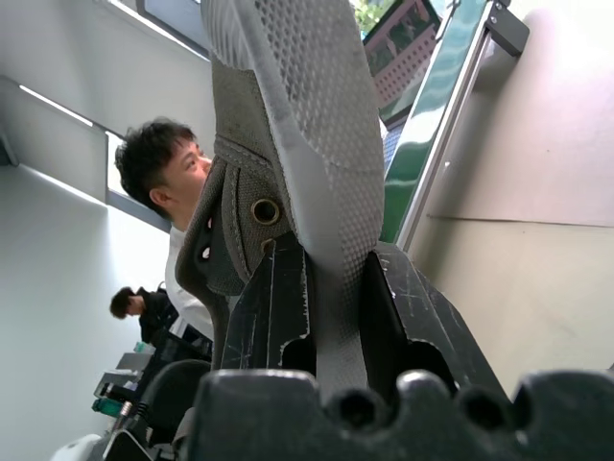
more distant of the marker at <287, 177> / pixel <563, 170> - no marker visible
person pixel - <172, 182>
